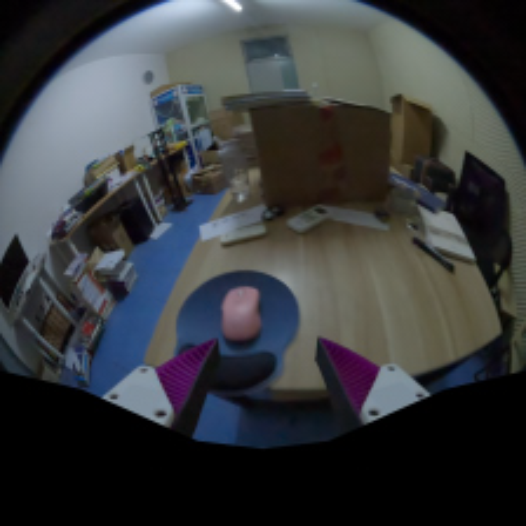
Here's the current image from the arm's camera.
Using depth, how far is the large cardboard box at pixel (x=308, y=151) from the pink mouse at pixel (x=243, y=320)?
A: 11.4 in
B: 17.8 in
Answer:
B
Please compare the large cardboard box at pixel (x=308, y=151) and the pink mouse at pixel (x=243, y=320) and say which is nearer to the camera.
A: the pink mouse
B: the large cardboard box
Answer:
A
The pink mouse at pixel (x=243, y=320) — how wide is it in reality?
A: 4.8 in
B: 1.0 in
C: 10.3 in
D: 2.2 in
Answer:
D
